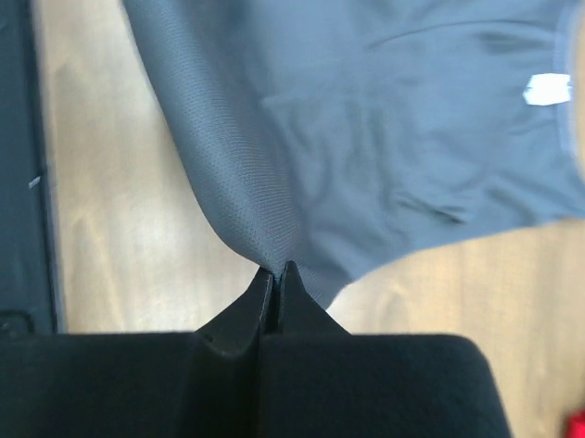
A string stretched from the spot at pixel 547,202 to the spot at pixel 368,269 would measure 0.16m.
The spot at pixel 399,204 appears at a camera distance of 0.29m.
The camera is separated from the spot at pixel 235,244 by 0.14m.
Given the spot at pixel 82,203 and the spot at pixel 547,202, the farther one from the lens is the spot at pixel 547,202.
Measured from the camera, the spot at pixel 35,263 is 0.26m away.
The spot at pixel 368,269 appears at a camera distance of 0.29m.
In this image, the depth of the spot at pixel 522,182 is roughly 0.30m.
